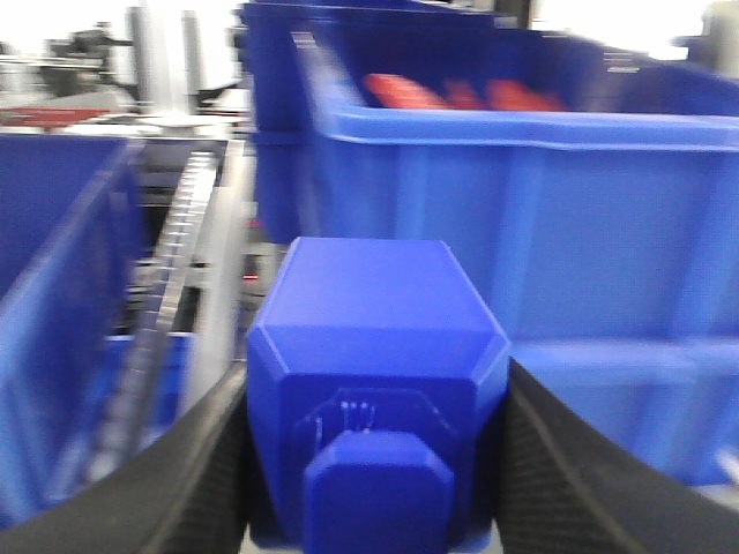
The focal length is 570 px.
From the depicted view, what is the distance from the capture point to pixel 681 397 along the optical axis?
0.417 m

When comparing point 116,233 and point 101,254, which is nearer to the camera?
point 101,254

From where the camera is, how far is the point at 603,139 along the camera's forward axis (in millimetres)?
316

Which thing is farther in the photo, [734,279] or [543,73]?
[543,73]

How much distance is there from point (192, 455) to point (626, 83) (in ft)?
2.230

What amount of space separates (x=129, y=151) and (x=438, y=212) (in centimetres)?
46.3

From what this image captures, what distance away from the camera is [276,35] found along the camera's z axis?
2.410 ft

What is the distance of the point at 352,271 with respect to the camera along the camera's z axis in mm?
116

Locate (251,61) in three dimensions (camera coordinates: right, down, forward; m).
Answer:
(-0.155, -0.260, 0.757)

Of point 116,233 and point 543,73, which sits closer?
point 116,233

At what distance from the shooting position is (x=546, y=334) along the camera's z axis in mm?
390

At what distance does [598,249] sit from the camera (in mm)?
360

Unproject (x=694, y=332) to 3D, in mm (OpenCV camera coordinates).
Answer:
(230, 53, 407)

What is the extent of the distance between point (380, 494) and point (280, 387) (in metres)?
0.021

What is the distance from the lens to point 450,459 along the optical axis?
89 mm

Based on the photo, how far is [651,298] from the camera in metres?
0.387

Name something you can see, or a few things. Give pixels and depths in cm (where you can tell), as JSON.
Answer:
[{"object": "bright blue block", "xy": [374, 335], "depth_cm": 9.1}, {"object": "bin", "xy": [520, 185], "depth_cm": 32.9}, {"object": "roller track", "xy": [174, 277]}]

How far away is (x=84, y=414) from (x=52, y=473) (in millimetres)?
79
